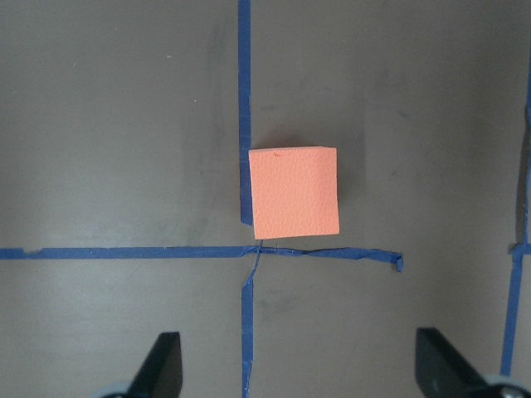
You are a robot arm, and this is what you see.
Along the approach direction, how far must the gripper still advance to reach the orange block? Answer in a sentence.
The approach depth from the fingertips to the orange block is about 107 mm.
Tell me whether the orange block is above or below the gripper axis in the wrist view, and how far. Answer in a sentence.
From the hand camera's perspective, the orange block is offset from the gripper centerline by 59 mm up.
